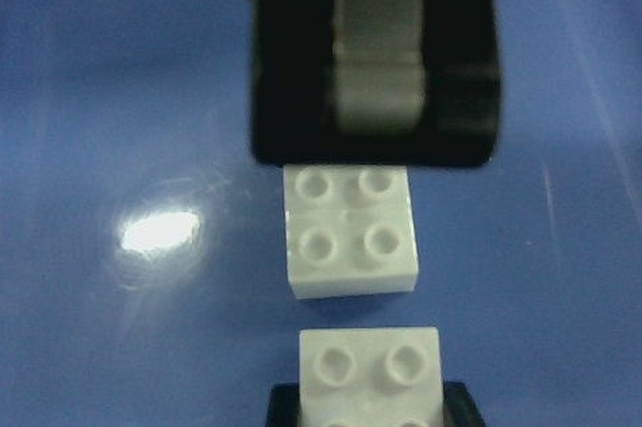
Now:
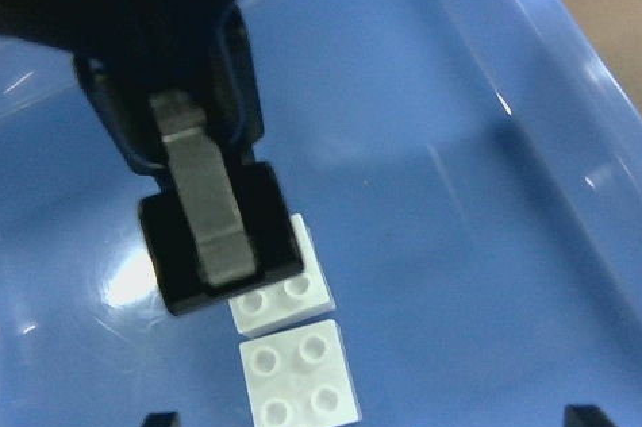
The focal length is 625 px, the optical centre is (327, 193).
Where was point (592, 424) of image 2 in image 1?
on the gripper
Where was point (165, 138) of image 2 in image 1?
moved
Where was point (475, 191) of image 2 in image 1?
[625, 210]
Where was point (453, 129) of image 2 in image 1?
[617, 128]
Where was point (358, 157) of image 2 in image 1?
hidden
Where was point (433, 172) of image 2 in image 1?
[577, 171]
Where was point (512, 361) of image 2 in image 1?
out of view
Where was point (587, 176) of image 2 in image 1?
out of view
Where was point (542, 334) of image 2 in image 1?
out of view
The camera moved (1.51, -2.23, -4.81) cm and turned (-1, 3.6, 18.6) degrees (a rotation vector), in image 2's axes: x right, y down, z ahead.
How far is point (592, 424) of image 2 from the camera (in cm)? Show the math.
Match in image 1: it moves with the camera, so can't triangulate
Depth by eye ~ 13.3 cm
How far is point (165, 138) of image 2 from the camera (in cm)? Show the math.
Match in image 1: it moved, so can't triangulate
Depth by eye ~ 11.0 cm
